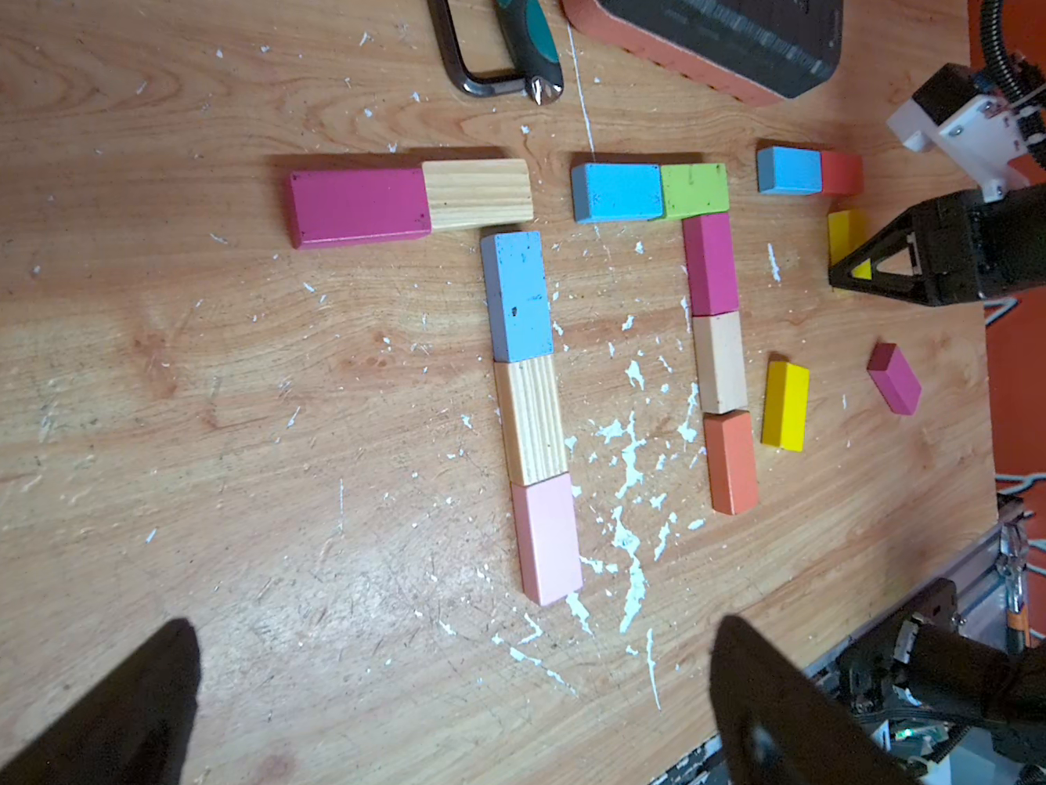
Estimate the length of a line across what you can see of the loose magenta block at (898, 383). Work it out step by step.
Physical span: about 7.1 cm
Edges: (874, 344), (915, 412)
Span in pixels = sqrt((915 - 874)^2 + (412 - 344)^2) = 79 px
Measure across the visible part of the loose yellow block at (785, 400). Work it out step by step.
Physical span: about 5.8 cm
Edges: (781, 448), (789, 362)
Span in pixels = sqrt((789 - 781)^2 + (448 - 362)^2) = 86 px
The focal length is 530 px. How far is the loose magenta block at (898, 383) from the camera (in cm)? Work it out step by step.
Distance from the camera = focal length * physical span / span in pixels = 530 * 7.1 / 79 = 47.6 cm
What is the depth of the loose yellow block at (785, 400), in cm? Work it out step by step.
Distance from the camera = focal length * physical span / span in pixels = 530 * 5.8 / 86 = 35.7 cm
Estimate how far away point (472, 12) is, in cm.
26.9
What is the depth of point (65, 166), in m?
0.190
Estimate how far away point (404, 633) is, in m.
0.251
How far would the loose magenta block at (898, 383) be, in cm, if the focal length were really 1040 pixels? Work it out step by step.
Distance from the camera = focal length * physical span / span in pixels = 1040 * 7.1 / 79 = 93.5 cm
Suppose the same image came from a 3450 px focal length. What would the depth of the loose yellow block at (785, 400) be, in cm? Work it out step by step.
Distance from the camera = focal length * physical span / span in pixels = 3450 * 5.8 / 86 = 232.7 cm
